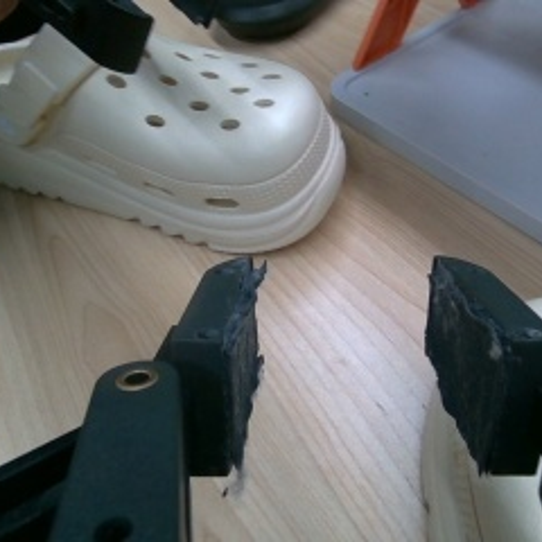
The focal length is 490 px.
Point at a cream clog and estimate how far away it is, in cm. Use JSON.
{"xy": [193, 145], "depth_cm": 21.7}
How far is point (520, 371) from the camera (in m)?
0.074
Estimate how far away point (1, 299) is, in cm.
25.5
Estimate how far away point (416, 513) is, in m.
0.172
